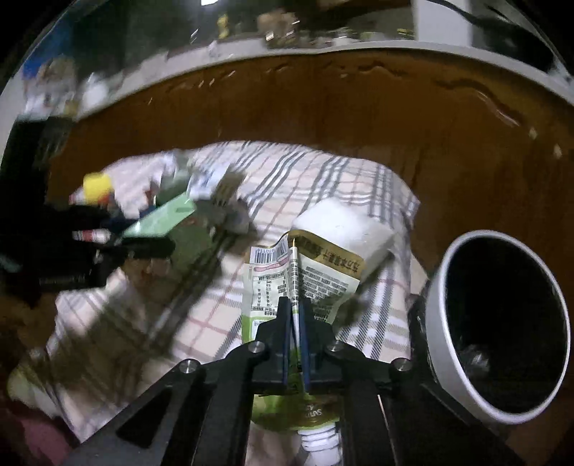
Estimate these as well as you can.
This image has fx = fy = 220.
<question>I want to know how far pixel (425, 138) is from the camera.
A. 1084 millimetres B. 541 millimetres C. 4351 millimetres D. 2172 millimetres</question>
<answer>B. 541 millimetres</answer>
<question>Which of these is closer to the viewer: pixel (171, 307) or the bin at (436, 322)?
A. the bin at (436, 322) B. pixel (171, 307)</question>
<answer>A. the bin at (436, 322)</answer>
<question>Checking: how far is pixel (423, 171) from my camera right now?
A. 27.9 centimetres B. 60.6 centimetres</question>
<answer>B. 60.6 centimetres</answer>
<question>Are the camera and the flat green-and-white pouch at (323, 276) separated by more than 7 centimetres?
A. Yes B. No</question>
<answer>A. Yes</answer>
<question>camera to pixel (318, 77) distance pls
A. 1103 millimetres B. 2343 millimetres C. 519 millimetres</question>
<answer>A. 1103 millimetres</answer>
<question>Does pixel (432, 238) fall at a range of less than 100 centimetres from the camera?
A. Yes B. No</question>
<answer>A. Yes</answer>
